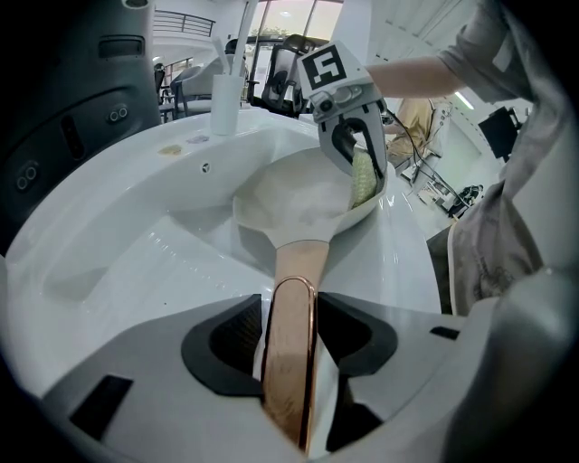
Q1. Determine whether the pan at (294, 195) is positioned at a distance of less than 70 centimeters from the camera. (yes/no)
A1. yes

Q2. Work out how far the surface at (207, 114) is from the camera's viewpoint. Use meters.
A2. 0.22 meters from the camera.

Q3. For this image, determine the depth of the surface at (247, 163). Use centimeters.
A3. Estimated at 30 centimeters.

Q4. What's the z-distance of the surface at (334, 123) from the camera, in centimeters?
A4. I'd estimate 17 centimeters.

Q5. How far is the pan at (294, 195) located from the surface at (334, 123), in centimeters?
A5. approx 20 centimeters

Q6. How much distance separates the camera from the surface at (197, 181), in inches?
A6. Estimated at 8 inches.

